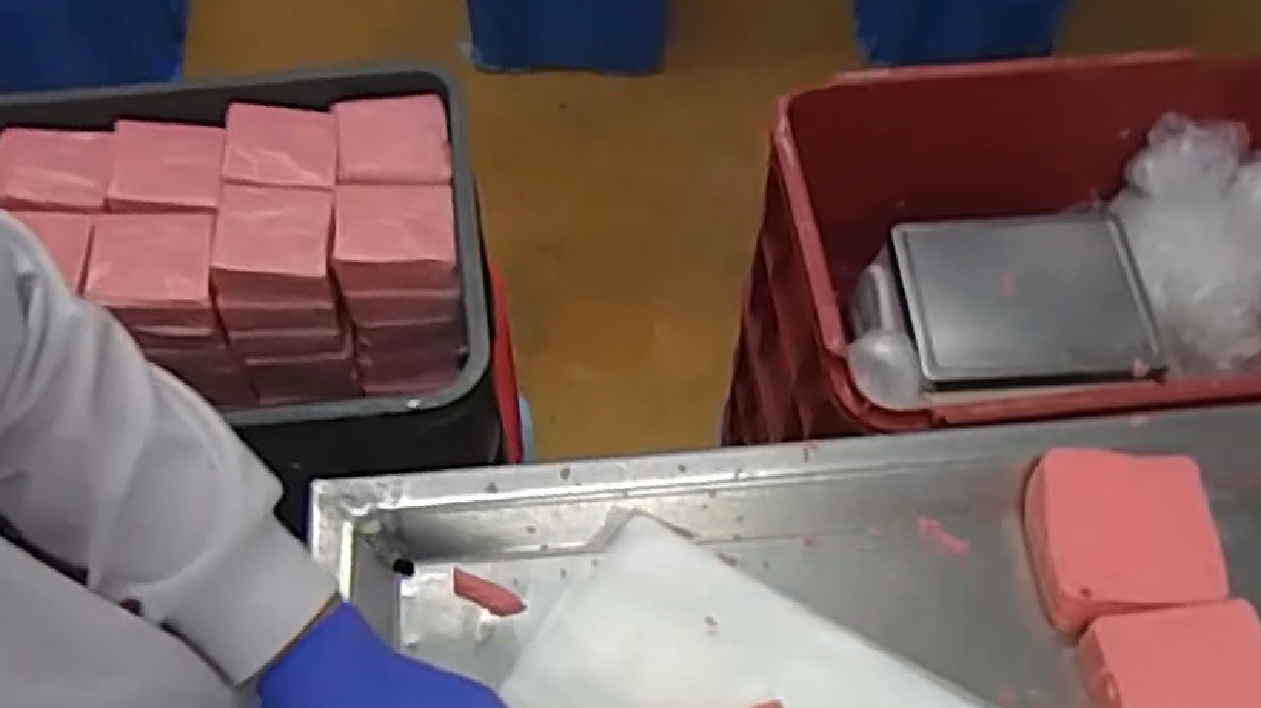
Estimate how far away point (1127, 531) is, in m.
0.588
